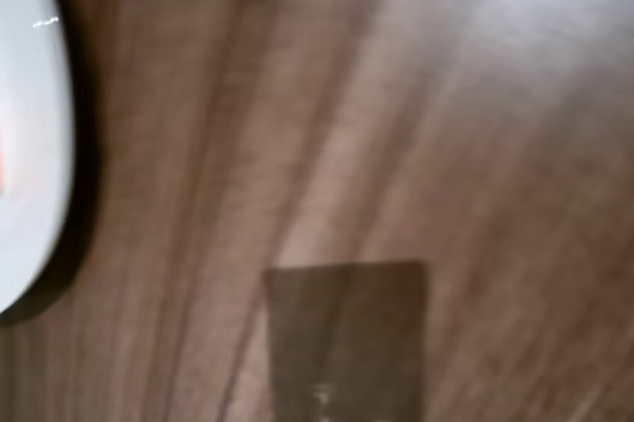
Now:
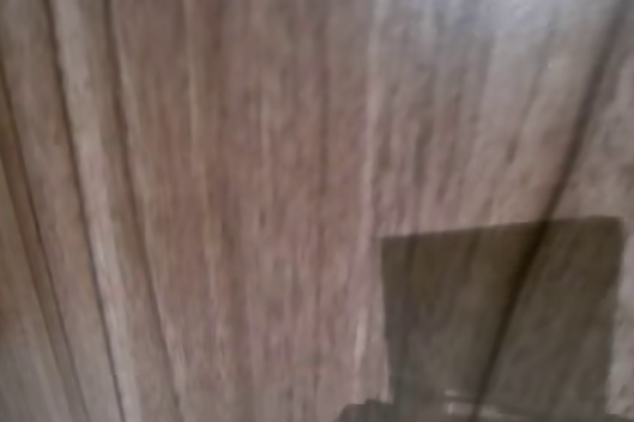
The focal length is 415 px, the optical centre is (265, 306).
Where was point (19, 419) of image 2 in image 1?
[56, 387]
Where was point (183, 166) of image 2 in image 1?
[453, 198]
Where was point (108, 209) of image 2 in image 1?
[321, 209]
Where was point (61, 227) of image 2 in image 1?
[241, 208]
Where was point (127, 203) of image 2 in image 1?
[352, 211]
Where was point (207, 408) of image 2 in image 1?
out of view
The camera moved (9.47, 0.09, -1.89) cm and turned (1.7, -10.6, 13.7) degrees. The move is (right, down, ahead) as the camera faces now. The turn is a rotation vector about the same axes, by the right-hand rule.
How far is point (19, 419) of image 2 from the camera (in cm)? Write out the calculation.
In image 1: (56, 387)
Lens distortion: small
Corrected for the turn = (56, 387) rotated by (-1.7, 10.6, -13.7) degrees = (167, 430)
Parallax in x = 167 - 19 = 148 px
Pixels from centre = 167 - 265 = -98 px
Depth = (focal length * move right - pixels from centre * move ahead) / parallax = (415 * 9.47 - (-98) * (-1.89)) / 148 = (3930.05 - 185.22) / 148 = 3744.83 / 148 = 25.3 cm
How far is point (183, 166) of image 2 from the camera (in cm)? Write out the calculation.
In image 1: (453, 198)
Lens distortion: small
Corrected for the turn = (453, 198) rotated by (-1.7, 10.6, -13.7) degrees = (518, 146)
Parallax in x = 518 - 183 = 335 px
Pixels from centre = 518 - 265 = 253 px
Depth = (focal length * move right - pixels from centre * move ahead) / parallax = (415 * 9.47 - 253 * (-1.89)) / 335 = (3930.05 - (-478.17)) / 335 = 4408.22 / 335 = 13.2 cm
